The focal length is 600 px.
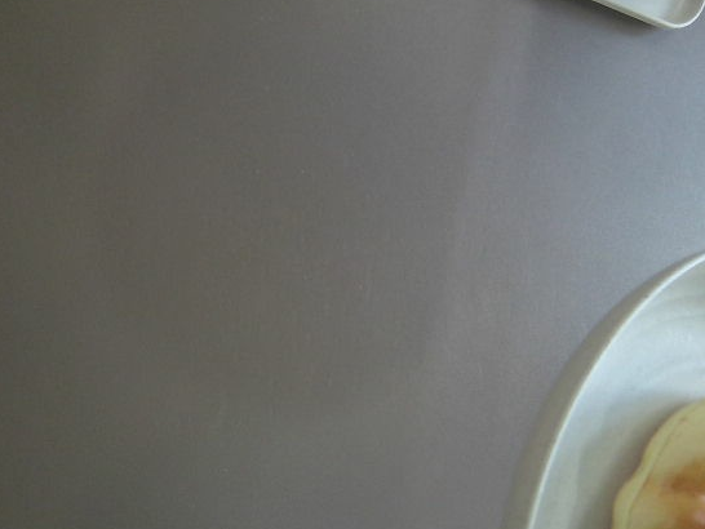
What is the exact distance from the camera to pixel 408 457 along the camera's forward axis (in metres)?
0.375

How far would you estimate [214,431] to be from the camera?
32.7 centimetres

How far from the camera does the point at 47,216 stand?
291 mm

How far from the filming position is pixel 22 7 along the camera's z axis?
0.932 feet

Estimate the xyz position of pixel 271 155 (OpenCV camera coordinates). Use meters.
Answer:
(-0.045, -0.060, 0.333)

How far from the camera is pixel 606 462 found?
196 millimetres

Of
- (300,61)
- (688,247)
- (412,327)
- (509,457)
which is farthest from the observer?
(688,247)

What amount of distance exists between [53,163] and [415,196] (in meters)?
0.199

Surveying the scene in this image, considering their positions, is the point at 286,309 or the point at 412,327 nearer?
the point at 286,309

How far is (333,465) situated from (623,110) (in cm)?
31.3

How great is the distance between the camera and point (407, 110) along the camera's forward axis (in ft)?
1.192

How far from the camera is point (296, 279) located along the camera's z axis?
1.119 feet

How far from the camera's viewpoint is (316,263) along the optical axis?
0.346 metres

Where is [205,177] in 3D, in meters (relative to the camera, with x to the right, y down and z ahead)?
(-0.078, -0.046, 0.319)

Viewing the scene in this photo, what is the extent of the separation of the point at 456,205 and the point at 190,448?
21.3 centimetres

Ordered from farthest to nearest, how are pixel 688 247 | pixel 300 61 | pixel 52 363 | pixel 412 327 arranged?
pixel 688 247 > pixel 412 327 > pixel 300 61 > pixel 52 363

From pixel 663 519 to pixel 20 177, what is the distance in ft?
0.990

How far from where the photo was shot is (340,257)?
35.1 centimetres

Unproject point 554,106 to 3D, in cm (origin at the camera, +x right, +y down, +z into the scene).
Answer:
(13.4, -10.5, 40.5)

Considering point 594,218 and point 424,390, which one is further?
point 594,218

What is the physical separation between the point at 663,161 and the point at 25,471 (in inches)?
17.88

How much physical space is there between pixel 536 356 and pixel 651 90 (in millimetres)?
209
